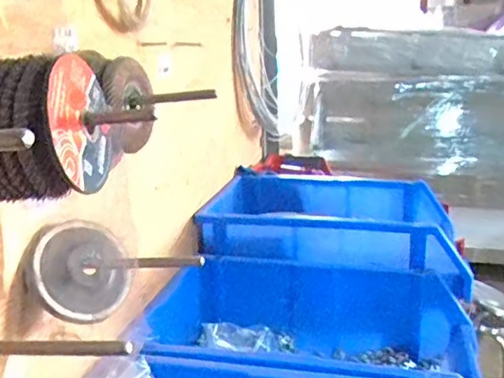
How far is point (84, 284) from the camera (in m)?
0.506
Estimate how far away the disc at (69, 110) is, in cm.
40.2
